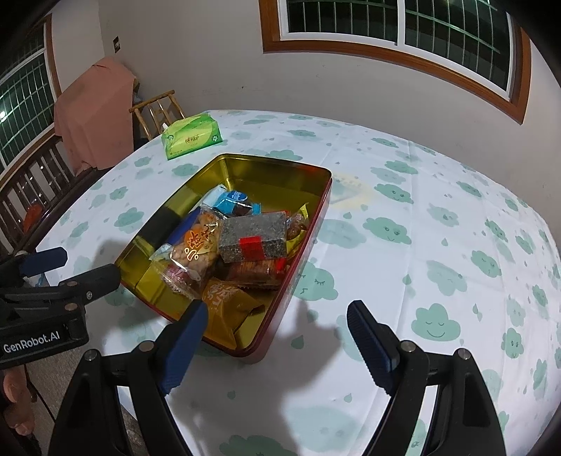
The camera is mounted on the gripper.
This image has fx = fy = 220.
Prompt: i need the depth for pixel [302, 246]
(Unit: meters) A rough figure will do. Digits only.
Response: 0.18

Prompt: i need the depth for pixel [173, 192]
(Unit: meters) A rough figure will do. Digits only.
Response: 0.33

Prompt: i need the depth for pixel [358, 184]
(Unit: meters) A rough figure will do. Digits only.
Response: 0.31

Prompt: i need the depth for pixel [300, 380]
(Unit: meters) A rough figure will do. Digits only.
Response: 0.15

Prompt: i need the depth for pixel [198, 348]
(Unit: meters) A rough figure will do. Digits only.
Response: 0.17

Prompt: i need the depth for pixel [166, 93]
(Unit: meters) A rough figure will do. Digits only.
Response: 1.23

